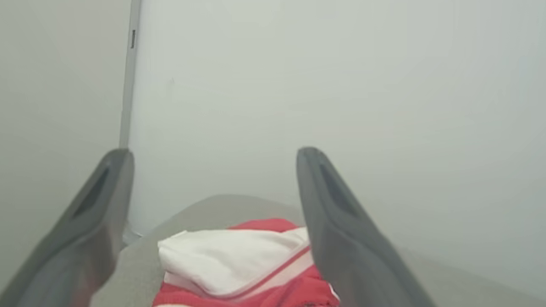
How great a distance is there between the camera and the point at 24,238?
70.1 cm

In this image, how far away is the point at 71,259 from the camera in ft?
0.238

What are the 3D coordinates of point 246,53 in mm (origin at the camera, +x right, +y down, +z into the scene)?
(-47, -180, 734)

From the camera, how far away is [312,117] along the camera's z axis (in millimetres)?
720

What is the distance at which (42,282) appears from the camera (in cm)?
6.7

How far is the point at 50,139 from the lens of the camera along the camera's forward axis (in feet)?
2.252

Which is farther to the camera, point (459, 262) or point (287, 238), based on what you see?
point (459, 262)

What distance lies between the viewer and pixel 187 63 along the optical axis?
2.574 feet

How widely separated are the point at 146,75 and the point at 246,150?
0.876 feet

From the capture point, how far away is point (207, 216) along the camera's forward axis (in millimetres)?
535

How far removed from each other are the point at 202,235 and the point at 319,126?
0.382 metres

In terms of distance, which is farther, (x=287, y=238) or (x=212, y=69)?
(x=212, y=69)

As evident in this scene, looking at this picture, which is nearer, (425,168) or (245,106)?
(425,168)

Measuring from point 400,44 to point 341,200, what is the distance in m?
0.607

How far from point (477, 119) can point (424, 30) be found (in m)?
0.152

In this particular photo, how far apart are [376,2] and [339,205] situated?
0.618 m

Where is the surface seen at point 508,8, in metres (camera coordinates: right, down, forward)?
(0.318, -0.198, 0.578)

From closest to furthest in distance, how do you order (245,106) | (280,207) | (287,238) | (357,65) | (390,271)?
(390,271) < (287,238) < (280,207) < (357,65) < (245,106)

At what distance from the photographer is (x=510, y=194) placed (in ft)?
2.093

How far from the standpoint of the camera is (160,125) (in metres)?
0.850

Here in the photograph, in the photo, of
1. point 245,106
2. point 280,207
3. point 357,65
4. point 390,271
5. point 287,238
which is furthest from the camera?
point 245,106

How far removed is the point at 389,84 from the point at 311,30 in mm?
152

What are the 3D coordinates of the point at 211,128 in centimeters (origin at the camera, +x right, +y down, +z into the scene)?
(-12.2, -4.9, 80.4)
